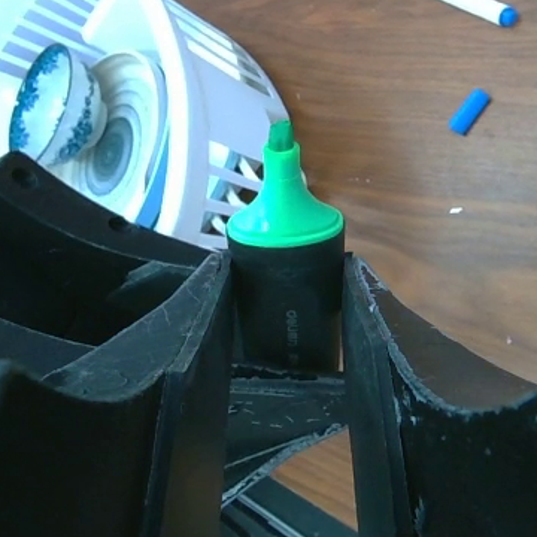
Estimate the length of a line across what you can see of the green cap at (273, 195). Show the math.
Physical span ≈ 2.0 cm
Opposite edges: (228, 221), (304, 179)
Apparent span = √((304 - 228)² + (221 - 179)²) = 87 px
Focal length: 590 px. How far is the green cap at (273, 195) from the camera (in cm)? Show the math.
Depth = focal length × physical span / apparent span = 590 × 2.0 / 87 = 13.6 cm
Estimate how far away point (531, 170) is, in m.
0.360
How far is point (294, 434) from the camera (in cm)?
15.7
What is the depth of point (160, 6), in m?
0.362
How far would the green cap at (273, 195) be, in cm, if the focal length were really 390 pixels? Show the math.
Depth = focal length × physical span / apparent span = 390 × 2.0 / 87 = 9.0 cm
